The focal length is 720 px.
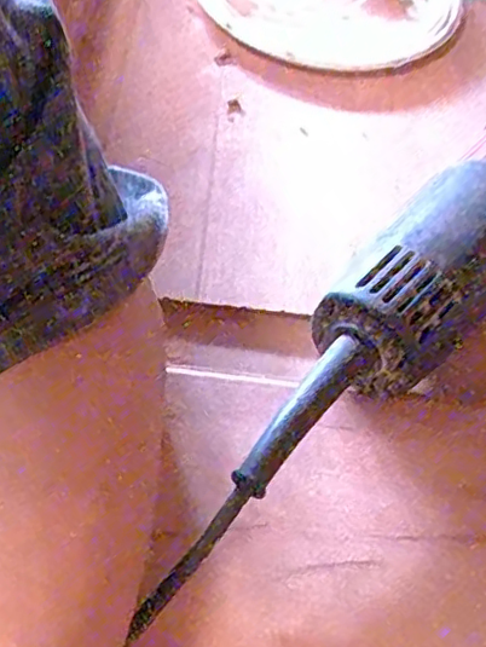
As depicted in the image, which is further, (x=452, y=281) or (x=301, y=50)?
(x=301, y=50)

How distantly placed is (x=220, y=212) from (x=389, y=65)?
17.3 centimetres

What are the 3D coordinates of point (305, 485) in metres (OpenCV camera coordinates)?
(0.024, 0.064, 0.285)

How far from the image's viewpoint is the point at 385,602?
0.265 m

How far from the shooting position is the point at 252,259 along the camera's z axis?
35.7 centimetres

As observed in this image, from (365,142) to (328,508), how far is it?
8.94 inches

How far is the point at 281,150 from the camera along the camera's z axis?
1.319ft

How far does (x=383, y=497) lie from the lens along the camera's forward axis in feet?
0.939

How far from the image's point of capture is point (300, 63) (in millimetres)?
444

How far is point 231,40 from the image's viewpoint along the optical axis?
447 mm

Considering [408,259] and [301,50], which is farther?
[301,50]

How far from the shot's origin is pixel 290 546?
0.272 m

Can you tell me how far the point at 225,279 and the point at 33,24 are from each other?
15.4 centimetres

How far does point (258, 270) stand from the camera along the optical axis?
13.96 inches

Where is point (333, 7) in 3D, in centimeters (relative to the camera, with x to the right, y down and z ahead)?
(5.9, -20.8, 48.4)

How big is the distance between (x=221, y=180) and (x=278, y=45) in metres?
0.122

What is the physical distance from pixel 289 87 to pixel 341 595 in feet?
0.960

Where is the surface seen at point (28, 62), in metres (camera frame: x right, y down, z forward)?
(-0.068, -0.082, 0.225)

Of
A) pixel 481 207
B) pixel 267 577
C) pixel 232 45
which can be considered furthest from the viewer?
pixel 232 45

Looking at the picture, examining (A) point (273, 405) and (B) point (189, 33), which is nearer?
(A) point (273, 405)

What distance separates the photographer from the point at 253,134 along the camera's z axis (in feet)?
1.332

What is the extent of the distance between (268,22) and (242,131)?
0.319 ft

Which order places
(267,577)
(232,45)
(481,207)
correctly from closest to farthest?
(267,577)
(481,207)
(232,45)
